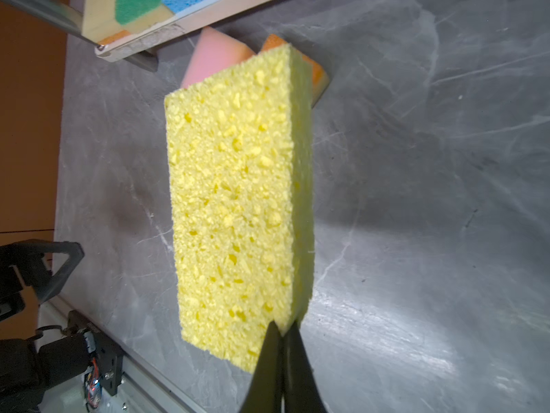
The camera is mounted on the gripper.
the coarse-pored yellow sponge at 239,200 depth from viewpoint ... 9 cm
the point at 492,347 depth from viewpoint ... 14 cm
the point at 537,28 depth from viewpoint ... 13 cm
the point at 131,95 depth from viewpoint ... 38 cm
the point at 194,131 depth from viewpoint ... 10 cm
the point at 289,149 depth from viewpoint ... 8 cm
